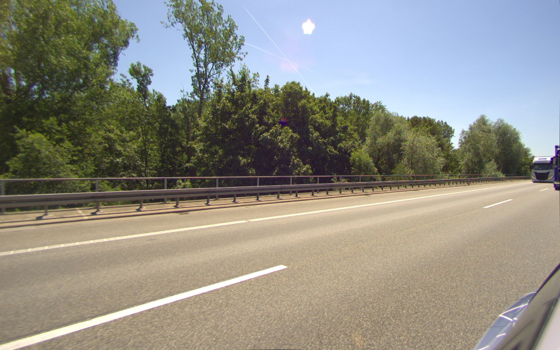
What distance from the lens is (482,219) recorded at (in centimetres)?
910

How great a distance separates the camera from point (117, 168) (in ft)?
130

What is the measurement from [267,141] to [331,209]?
1026cm

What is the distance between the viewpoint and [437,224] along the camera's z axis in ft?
26.3

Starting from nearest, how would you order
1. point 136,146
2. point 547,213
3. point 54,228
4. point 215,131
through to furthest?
1. point 54,228
2. point 547,213
3. point 215,131
4. point 136,146

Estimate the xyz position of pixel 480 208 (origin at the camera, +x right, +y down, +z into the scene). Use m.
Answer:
(8.16, 1.40, 11.55)

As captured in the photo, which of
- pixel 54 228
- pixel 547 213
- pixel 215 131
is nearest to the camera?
pixel 54 228

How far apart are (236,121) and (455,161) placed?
55828 millimetres

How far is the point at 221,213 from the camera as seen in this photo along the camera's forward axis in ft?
32.7

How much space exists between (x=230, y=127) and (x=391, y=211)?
1473cm

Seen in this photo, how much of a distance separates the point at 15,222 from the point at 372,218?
1005cm

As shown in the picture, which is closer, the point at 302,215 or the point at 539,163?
the point at 302,215

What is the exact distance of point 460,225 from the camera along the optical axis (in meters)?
7.98

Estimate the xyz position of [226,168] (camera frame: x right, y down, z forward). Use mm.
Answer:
(-3404, -214, 19904)

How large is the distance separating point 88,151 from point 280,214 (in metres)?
27.2

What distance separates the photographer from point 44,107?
2591 cm

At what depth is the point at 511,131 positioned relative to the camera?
67.1m

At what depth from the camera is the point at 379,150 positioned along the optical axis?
4624 centimetres

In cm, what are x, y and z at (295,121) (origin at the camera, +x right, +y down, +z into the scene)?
(164, -409, 2438)

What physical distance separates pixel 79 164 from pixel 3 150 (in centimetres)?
529

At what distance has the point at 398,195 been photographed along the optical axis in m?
17.4

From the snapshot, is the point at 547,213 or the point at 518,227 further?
the point at 547,213

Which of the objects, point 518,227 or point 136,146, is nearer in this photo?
point 518,227
